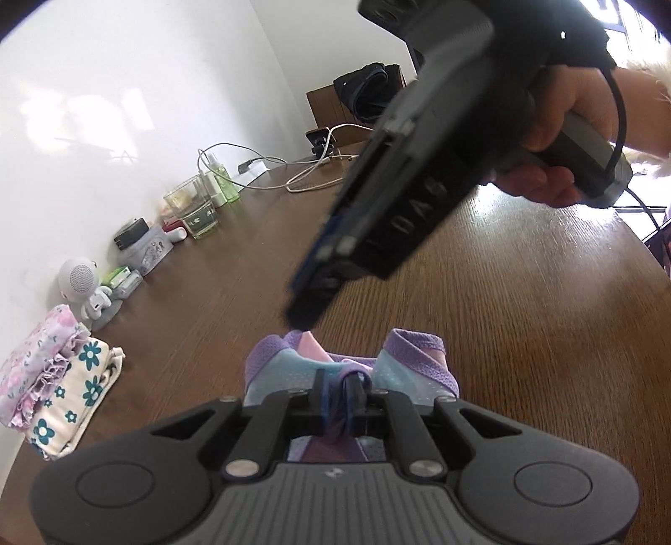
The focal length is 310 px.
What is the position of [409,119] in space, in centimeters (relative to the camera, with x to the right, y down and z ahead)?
(3.0, -7.6, 11.0)

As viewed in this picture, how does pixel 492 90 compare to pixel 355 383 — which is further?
pixel 355 383

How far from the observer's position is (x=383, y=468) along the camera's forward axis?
0.06m

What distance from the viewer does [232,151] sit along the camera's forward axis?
84.8cm

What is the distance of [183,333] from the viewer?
1.020ft

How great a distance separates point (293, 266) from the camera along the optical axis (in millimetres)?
328

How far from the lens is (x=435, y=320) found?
20.4 cm

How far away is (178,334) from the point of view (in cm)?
31.3

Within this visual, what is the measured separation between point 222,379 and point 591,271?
305mm

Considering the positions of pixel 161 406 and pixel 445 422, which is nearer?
pixel 445 422

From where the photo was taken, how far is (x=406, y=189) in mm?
87

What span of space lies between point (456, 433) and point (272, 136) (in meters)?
1.26

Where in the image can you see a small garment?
(273,364)

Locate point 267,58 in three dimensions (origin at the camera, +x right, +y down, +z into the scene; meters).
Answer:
(-0.309, -1.111, 1.064)

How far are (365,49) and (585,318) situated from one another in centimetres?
147.6

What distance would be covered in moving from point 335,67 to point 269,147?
560 millimetres

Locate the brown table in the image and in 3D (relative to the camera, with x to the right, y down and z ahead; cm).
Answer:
(524,335), at (11.7, 2.0, 16.8)

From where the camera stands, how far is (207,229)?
1.832 feet

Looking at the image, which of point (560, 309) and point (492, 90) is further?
point (560, 309)
